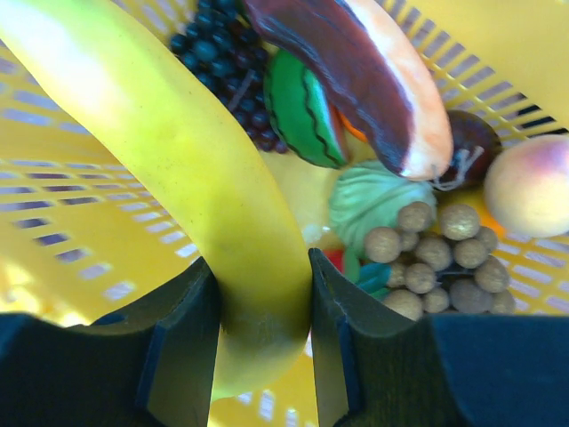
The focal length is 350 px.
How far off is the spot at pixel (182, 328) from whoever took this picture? 3.0 in.
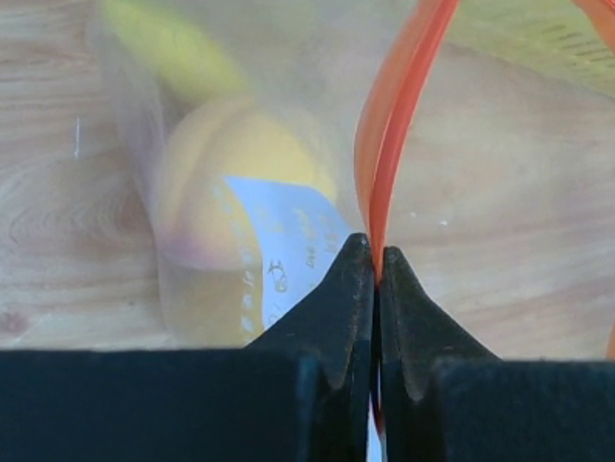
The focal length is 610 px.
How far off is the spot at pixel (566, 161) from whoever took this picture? 18.6 in.
